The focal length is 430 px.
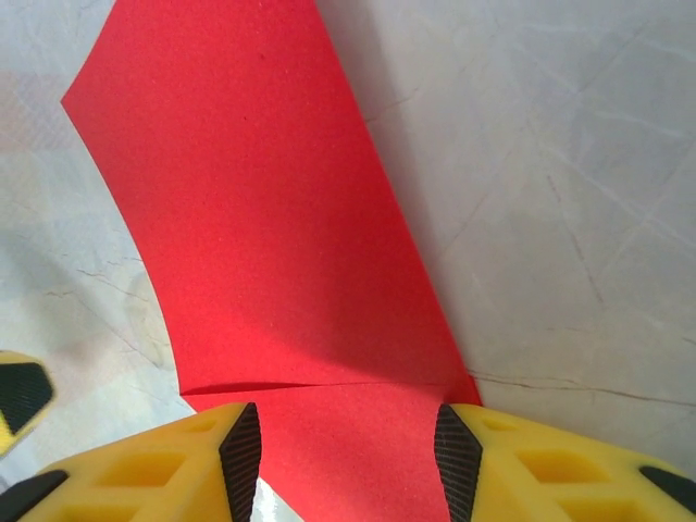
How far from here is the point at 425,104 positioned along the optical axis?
7.5 cm

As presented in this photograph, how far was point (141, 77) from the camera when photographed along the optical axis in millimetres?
111

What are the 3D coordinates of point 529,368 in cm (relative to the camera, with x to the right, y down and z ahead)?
(3.4, 2.0, 7.9)

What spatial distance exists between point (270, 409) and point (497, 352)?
70mm

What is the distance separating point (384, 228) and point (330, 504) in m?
0.084

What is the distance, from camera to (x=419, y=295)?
0.085 metres

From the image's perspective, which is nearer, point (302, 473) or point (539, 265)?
point (539, 265)

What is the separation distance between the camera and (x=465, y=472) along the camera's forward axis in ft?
0.241

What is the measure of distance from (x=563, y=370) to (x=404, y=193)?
1.70 inches

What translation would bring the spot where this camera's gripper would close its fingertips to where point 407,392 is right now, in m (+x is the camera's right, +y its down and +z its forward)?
(0.013, -0.007, 0.001)

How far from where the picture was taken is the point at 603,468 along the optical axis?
61 millimetres

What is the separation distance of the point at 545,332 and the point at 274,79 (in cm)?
7.2

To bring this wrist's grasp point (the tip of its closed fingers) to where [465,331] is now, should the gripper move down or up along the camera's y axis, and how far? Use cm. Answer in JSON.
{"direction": "up", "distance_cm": 2.2}

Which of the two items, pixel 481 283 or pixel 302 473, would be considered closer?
pixel 481 283

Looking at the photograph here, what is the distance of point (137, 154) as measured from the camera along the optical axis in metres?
0.123

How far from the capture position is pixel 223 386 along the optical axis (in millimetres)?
133

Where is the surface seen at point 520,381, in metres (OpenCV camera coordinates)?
(0.034, 0.022, 0.080)

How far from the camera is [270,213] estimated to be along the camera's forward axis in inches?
3.93

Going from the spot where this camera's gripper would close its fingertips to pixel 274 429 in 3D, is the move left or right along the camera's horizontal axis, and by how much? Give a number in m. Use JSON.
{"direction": "left", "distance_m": 0.021}

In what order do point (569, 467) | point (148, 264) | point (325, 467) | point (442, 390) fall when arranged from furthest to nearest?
point (148, 264) > point (325, 467) > point (442, 390) > point (569, 467)

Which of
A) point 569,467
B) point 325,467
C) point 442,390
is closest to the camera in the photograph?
point 569,467

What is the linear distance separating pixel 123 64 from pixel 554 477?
0.137 meters

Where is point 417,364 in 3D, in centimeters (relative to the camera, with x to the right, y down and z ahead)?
(1.6, 2.2, 9.0)

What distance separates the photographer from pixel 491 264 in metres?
0.077

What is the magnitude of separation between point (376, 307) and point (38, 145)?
5.98 inches

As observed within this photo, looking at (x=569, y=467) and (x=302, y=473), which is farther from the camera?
(x=302, y=473)

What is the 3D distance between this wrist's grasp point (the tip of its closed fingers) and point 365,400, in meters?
0.010
